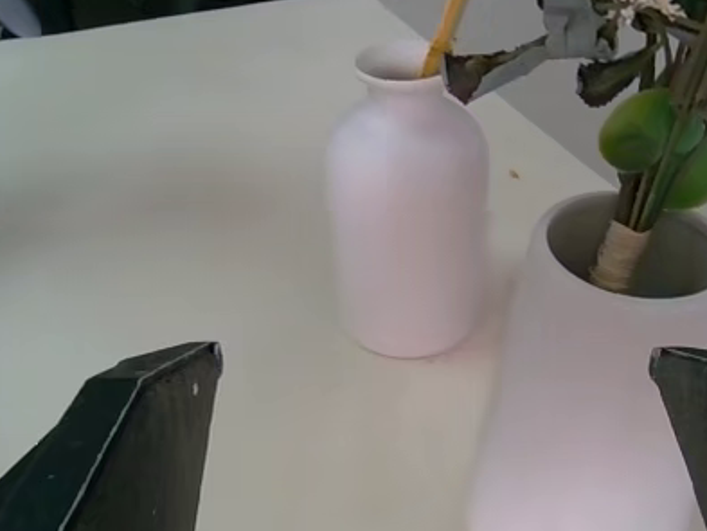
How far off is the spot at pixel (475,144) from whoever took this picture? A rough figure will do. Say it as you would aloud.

thirty-one centimetres

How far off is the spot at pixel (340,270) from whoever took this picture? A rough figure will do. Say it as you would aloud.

thirty-four centimetres

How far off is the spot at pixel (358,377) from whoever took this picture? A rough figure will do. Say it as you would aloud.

thirty-four centimetres

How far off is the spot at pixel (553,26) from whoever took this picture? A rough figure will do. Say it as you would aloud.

seventeen centimetres

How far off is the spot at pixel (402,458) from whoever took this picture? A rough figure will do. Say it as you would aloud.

thirty centimetres

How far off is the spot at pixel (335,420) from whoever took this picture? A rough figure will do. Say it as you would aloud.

thirty-two centimetres

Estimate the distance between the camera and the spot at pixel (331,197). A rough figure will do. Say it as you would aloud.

thirty-two centimetres

